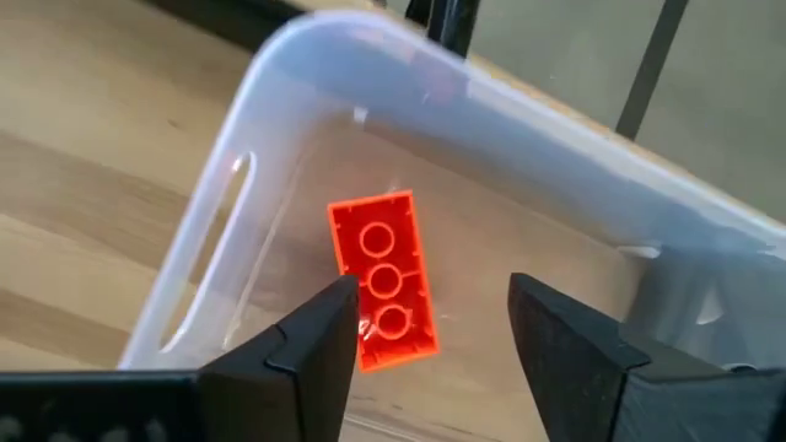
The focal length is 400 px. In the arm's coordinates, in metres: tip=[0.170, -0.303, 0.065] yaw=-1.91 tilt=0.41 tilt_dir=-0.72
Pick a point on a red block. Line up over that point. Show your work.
Red block: pixel (382, 281)
Where the gripper would land: (409, 272)
Error right in the image ≈ -0.010 m
Error up in the image ≈ -0.004 m
Image right, in the arm's axes = (cos(yaw), sin(yaw)) = (cos(-1.91), sin(-1.91)) = (-0.333, -0.943)
Image up, in the arm's axes = (-sin(yaw), cos(yaw)) = (0.943, -0.333)
Move = error right · image right + error up · image up = -0.010 · (-0.333, -0.943) + (-0.004) · (0.943, -0.333) = (0.000, 0.011) m
Target = tip + move = (0.170, -0.303) + (0.000, 0.011) = (0.170, -0.292) m
Distance to move = √(0.000² + 0.011²) = 0.011 m
Lined up before the move (within 0.02 m)? 0.011 < 0.02, so yes
